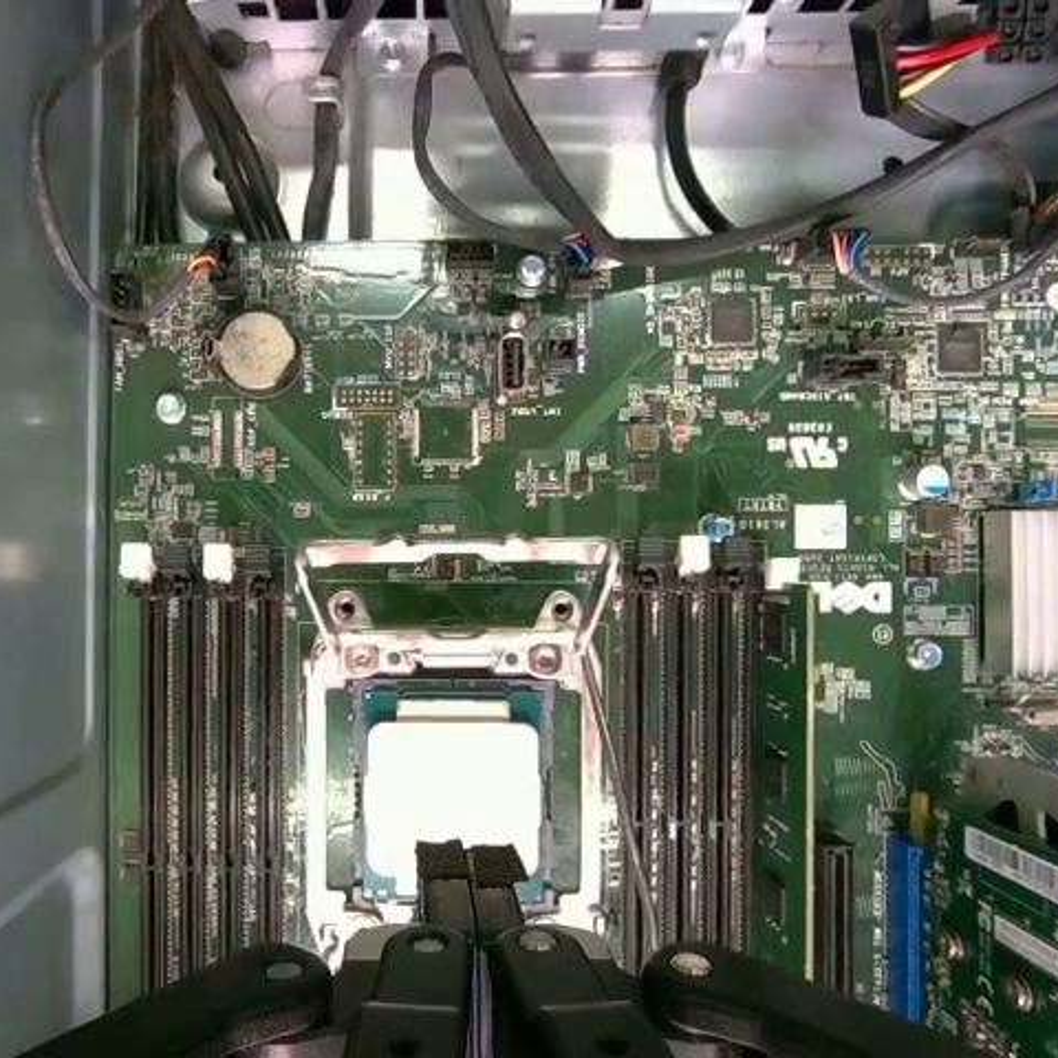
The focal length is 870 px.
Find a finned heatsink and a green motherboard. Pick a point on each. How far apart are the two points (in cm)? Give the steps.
Finned heatsink: at (1048, 560), depth ≈ 21.2 cm
Green motherboard: at (481, 523), depth ≈ 22.6 cm
Difference across the image ≈ 13.9 cm
Depth difference = 22.6 - 21.2 = 1.4 cm
Total distance = sqrt(difference across the image^2 + depth difference^2) = sqrt(13.9^2 + 1.4^2) = 14.0 cm
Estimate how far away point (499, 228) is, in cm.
22.7
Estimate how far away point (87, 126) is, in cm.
21.8
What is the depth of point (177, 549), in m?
0.21
